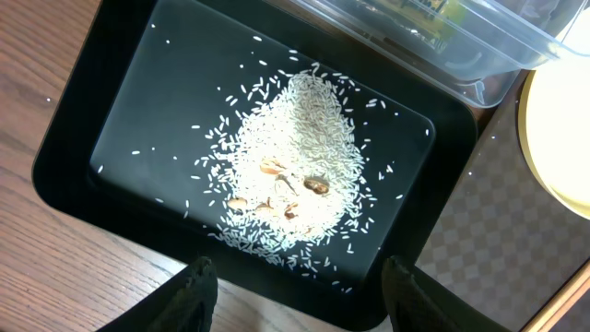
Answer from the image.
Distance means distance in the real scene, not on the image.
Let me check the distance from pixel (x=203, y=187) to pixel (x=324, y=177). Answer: About 100 millimeters apart.
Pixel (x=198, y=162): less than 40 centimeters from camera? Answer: Yes
